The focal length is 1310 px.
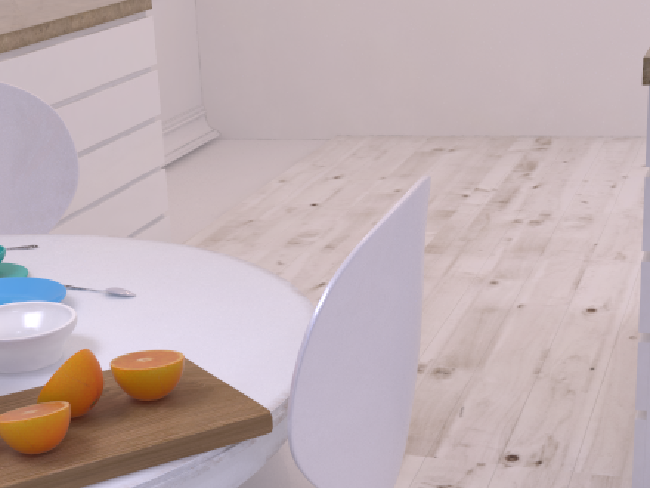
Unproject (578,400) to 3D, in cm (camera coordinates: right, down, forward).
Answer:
(57, 35, 301)

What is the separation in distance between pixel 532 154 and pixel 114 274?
147 inches

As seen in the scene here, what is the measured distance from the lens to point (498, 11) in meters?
5.71

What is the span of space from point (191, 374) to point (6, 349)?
0.78 feet

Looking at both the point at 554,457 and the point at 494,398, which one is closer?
the point at 554,457

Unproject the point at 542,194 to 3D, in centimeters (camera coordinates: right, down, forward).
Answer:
(77, -17, 483)

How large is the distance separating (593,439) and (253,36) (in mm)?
3644

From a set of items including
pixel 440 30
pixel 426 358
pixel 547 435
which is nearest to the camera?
pixel 547 435

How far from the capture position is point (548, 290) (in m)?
3.77

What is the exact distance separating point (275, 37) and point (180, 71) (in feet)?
1.49

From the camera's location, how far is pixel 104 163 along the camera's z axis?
3.77 metres

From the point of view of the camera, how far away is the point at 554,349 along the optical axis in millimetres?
3321

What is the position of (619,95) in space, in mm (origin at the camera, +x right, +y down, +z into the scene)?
(1212, -608, 5660)

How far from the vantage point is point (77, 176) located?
103 inches

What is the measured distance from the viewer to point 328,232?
4.48 m

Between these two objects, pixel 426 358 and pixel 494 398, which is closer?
pixel 494 398

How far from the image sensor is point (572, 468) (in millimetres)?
2675

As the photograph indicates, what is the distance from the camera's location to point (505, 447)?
2.78 metres

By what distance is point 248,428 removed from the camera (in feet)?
4.38

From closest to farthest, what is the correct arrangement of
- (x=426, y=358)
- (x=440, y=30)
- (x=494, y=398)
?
(x=494, y=398), (x=426, y=358), (x=440, y=30)

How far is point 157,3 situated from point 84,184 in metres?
2.23

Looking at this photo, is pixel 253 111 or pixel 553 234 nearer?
pixel 553 234

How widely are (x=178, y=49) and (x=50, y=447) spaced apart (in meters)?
4.82
